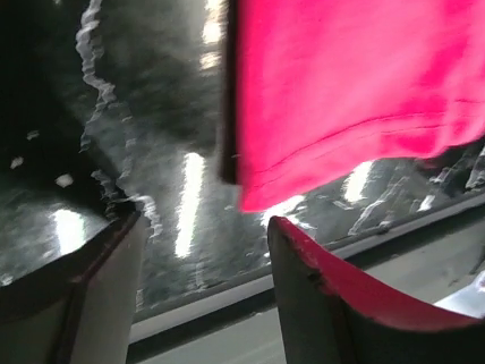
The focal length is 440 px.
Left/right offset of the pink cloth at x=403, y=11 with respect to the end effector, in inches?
2.5 in to the right
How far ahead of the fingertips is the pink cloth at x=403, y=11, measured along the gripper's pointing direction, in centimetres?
~4.5 cm
